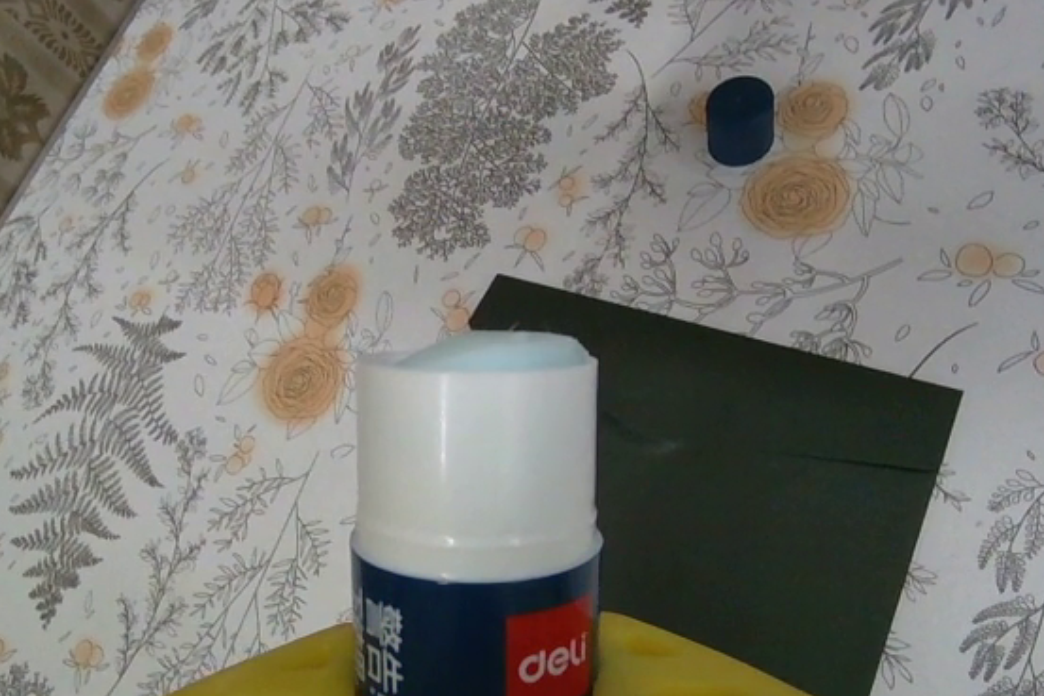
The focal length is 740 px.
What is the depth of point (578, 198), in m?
0.318
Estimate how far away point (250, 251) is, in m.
0.377
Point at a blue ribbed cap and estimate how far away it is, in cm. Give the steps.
Pixel: (740, 106)
Edge pixels: (740, 78), (740, 165)
Span in pixels = 165 − 78 = 87 px
Physical span ≈ 3.2 cm
Depth = focal length × physical span ÷ span in pixels = 740 × 3.2 ÷ 87 = 27.2 cm
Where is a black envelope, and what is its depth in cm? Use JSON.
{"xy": [769, 472], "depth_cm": 24.8}
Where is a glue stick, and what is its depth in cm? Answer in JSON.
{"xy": [476, 540], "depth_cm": 6.3}
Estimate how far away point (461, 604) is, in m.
0.063
